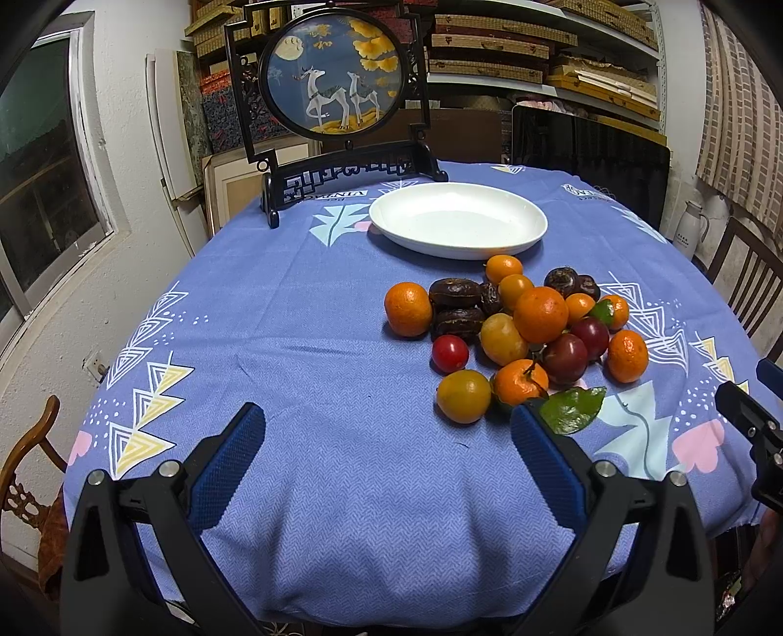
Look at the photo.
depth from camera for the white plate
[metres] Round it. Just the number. 0.44
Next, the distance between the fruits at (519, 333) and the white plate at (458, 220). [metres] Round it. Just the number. 0.28
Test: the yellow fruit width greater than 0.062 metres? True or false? False
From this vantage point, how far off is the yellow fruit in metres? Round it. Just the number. 0.19
